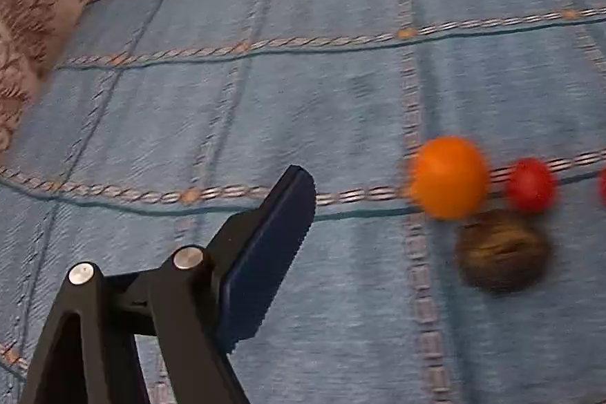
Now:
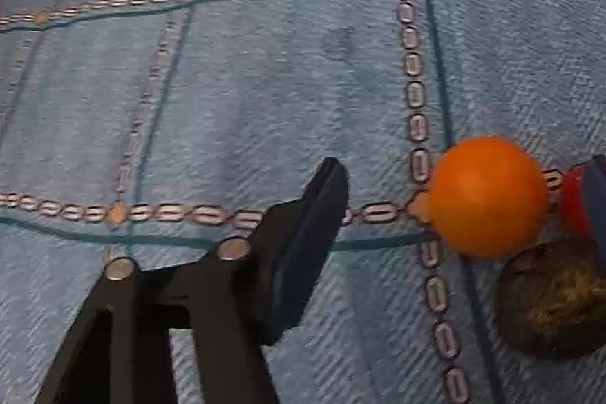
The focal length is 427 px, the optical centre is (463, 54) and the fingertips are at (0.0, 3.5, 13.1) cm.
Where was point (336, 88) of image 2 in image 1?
[357, 115]
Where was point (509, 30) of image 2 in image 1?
[484, 74]
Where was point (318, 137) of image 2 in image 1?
[344, 145]
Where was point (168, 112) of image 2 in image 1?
[232, 129]
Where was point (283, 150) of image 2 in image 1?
[318, 154]
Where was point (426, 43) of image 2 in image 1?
[422, 84]
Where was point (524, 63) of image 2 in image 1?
[492, 97]
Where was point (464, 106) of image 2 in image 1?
[446, 126]
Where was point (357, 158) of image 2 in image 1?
[369, 159]
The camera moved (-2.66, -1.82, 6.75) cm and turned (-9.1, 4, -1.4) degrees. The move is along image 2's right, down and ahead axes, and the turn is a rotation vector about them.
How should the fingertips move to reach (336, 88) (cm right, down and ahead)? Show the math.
Same point in image 1: (357, 115)
Lens distortion: small
Without the rotation = (357, 115) rotated by (9.1, -4, 1.4) degrees = (325, 44)
Disparity in y = 44 − 88 = -44 px
Pixels from centre = 44 − 54 = -10 px
Depth = (focal length × move down − pixels from centre × move ahead) ÷ disparity = (427 × (-1.82) − (-10) × 6.75) ÷ (-44) = (-777.14 − (-67.5)) ÷ (-44) = -709.64 ÷ (-44) = 16.1 cm
Right of the camera = (x − centre x) × depth ÷ focal length = (336 − 463) × 16.1 ÷ 427 = -4.8 cm
Down from the camera = (y − centre y) × depth ÷ focal length = (88 − 54) × 16.1 ÷ 427 = 1.3 cm
From the fingertips = (right, down, depth) − fingertips = (-4.8, 1.3, 16.1) − (0.0, 3.5, 13.1) = (-4.8, -2.2, 3.0) cm
Would closing now pinch that exact spot? no
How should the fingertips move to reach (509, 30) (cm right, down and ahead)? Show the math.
Same point in image 1: (484, 74)
Lens distortion: small
Without the rotation = (484, 74) rotated by (9.1, -4, 1.4) degrees = (454, 6)
Disparity in x = 454 − 509 = -55 px
Pixels from centre = 454 − 463 = -9 px
Depth = (focal length × move right − pixels from centre × move ahead) ÷ disparity = (427 × (-2.66) − (-9) × 6.75) ÷ (-55) = (-1135.82 − (-60.75)) ÷ (-55) = -1075.07 ÷ (-55) = 19.5 cm
Right of the camera = (x − centre x) × depth ÷ focal length = (509 − 463) × 19.5 ÷ 427 = 2.1 cm
Down from the camera = (y − centre y) × depth ÷ focal length = (30 − 54) × 19.5 ÷ 427 = -1.1 cm
From the fingertips = (right, down, depth) − fingertips = (2.1, -1.1, 19.5) − (0.0, 3.5, 13.1) = (2.1, -4.6, 6.4) cm
Would closing now pinch that exact spot? no
